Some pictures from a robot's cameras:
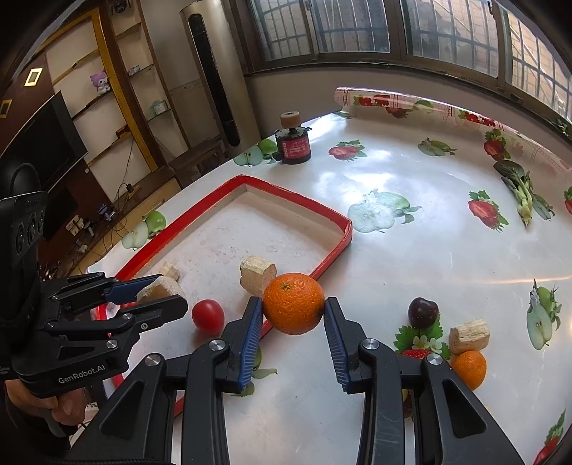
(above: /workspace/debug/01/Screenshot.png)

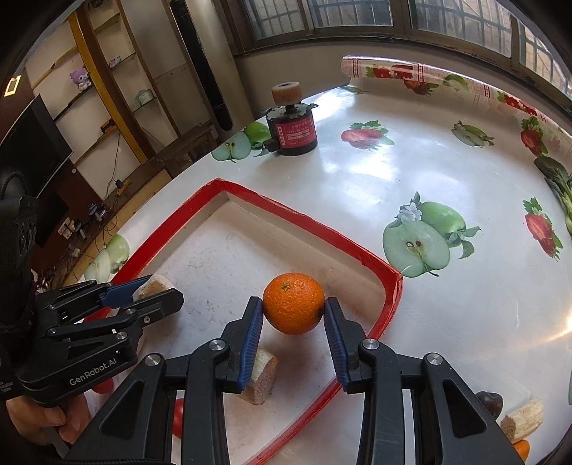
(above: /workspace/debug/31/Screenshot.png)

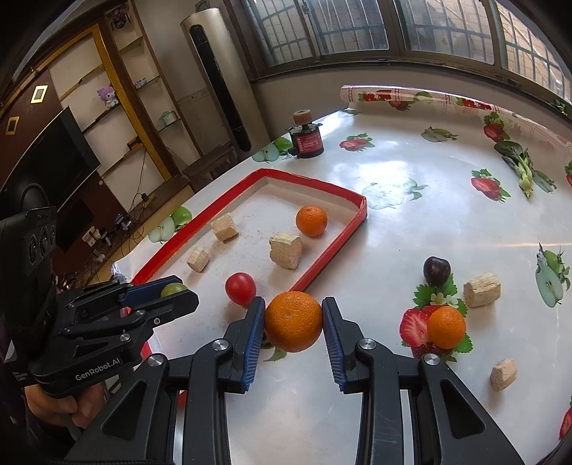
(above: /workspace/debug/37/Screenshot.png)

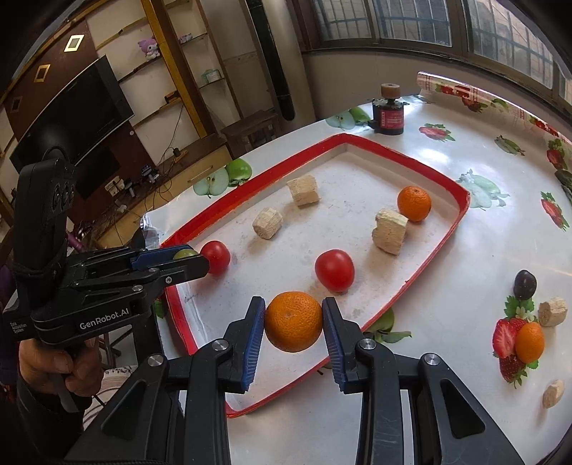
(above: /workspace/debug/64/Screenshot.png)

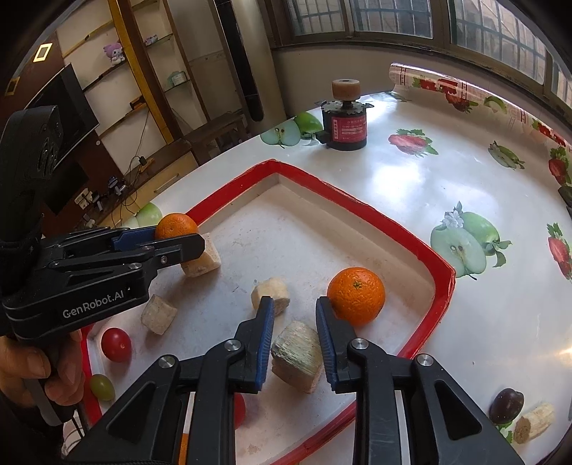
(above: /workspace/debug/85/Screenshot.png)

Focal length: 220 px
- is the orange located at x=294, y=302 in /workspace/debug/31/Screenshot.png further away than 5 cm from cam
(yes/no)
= Yes
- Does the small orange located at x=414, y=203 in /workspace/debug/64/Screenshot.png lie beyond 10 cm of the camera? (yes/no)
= Yes
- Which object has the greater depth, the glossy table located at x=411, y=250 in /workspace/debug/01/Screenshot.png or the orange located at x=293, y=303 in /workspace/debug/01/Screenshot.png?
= glossy table
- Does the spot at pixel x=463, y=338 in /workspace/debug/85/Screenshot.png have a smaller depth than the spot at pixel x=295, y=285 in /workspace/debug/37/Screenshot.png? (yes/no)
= Yes
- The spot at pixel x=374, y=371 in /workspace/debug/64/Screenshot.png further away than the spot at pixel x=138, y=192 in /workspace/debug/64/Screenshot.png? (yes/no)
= No
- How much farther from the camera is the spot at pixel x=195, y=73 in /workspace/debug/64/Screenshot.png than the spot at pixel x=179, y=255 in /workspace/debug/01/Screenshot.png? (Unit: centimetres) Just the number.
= 105.0
